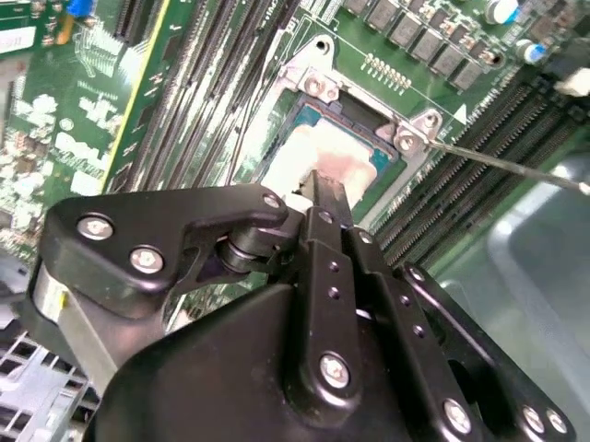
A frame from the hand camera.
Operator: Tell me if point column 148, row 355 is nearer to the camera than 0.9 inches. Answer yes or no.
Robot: No.
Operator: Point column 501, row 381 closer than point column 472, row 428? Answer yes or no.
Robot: No.
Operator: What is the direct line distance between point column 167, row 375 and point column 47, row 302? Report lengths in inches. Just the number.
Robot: 1.4
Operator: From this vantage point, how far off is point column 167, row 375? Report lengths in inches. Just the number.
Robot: 2.2
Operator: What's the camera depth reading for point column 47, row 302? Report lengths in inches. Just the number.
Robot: 2.9
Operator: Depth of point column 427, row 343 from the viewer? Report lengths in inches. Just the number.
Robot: 3.2
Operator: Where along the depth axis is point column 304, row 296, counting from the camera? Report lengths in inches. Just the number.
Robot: 3.1
